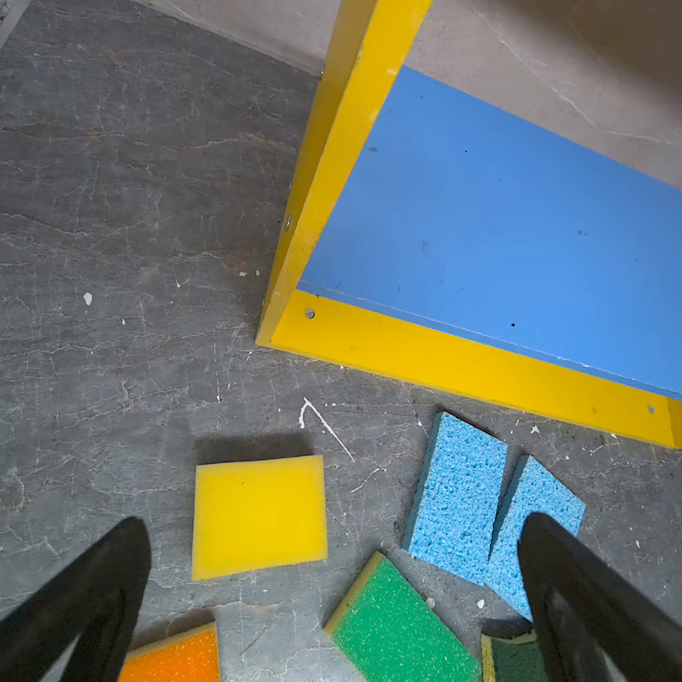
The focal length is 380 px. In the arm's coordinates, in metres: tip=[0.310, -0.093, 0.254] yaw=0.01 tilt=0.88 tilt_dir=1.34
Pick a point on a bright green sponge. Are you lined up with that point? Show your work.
Bright green sponge: at (391, 635)
Where the gripper would land if it went straight down: (251, 506)
Offset right in the image ~ 0.114 m
Offset up in the image ~ -0.089 m
Image right, in the arm's axes = (cos(yaw), sin(yaw)) = (cos(0.01), sin(0.01)) = (1.000, 0.010)
Image up, in the arm's axes = (-sin(yaw), cos(yaw)) = (-0.010, 1.000)
Move = offset right * image right + offset up * image up = 0.114 * (1.000, 0.010) + (-0.089) * (-0.010, 1.000) = (0.115, -0.088) m
Target = tip + move = (0.310, -0.093) + (0.115, -0.088) = (0.425, -0.181) m
Distance to move = sqrt(0.115**2 + (-0.088)**2) = 0.145 m
Lined up (within 0.02 m)? 0.145 >= 0.02, so no
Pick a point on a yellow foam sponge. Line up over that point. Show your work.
Yellow foam sponge: at (258, 524)
Where the gripper would land if it went straight down: (251, 506)
Offset right in the image ~ 0.006 m
Offset up in the image ~ -0.012 m
Image right, in the arm's axes = (cos(yaw), sin(yaw)) = (cos(0.01), sin(0.01)) = (1.000, 0.010)
Image up, in the arm's axes = (-sin(yaw), cos(yaw)) = (-0.010, 1.000)
Move = offset right * image right + offset up * image up = 0.006 * (1.000, 0.010) + (-0.012) * (-0.010, 1.000) = (0.006, -0.012) m
Target = tip + move = (0.310, -0.093) + (0.006, -0.012) = (0.316, -0.105) m
Distance to move = sqrt(0.006**2 + (-0.012)**2) = 0.013 m
Lined up to begin with (within 0.02 m)? 0.013 < 0.02, so yes
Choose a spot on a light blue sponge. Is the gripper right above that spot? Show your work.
Light blue sponge: at (452, 519)
Where the gripper would land if it went straight down: (251, 506)
Offset right in the image ~ 0.180 m
Offset up in the image ~ -0.015 m
Image right, in the arm's axes = (cos(yaw), sin(yaw)) = (cos(0.01), sin(0.01)) = (1.000, 0.010)
Image up, in the arm's axes = (-sin(yaw), cos(yaw)) = (-0.010, 1.000)
Move = offset right * image right + offset up * image up = 0.180 * (1.000, 0.010) + (-0.015) * (-0.010, 1.000) = (0.180, -0.013) m
Target = tip + move = (0.310, -0.093) + (0.180, -0.013) = (0.490, -0.106) m
Distance to move = sqrt(0.180**2 + (-0.013)**2) = 0.180 m
Lined up (within 0.02 m)? 0.180 >= 0.02, so no
